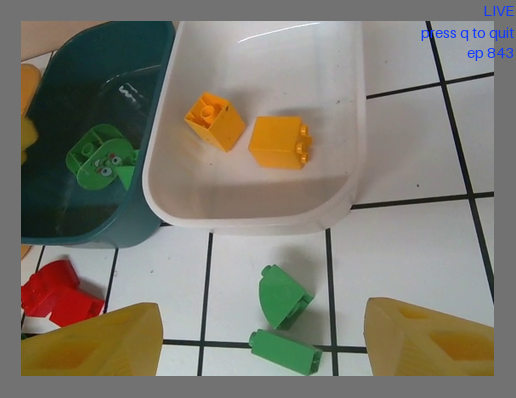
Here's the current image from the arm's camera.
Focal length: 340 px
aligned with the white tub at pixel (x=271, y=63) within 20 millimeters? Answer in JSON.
{"result": false}
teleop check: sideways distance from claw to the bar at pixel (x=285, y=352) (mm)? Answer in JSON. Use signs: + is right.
{"right_mm": 17}
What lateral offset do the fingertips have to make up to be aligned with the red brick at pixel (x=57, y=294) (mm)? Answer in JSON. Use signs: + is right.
{"right_mm": -183}
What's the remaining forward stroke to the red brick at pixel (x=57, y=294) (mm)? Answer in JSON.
{"result_mm": 164}
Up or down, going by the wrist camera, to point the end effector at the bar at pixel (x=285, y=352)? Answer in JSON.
{"result": "down"}
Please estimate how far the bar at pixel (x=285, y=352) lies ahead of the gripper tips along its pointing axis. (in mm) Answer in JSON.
{"result_mm": 73}
